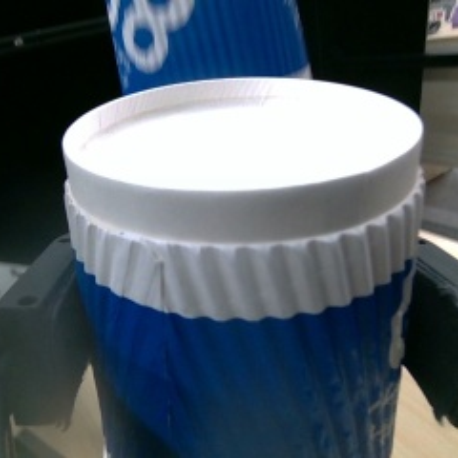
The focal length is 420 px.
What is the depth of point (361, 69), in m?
1.343
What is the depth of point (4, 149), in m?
1.178
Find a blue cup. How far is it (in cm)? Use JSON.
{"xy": [245, 287], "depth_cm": 5.5}
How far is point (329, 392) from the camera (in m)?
0.063
